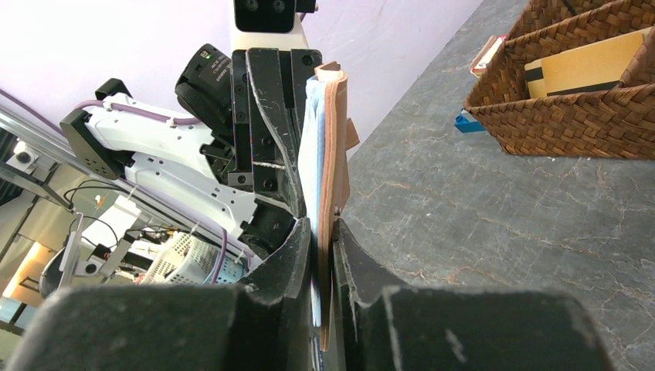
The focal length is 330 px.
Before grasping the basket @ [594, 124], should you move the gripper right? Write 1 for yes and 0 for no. 1
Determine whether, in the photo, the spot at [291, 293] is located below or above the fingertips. below
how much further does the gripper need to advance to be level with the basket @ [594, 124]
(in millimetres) 115
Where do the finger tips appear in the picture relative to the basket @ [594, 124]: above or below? below
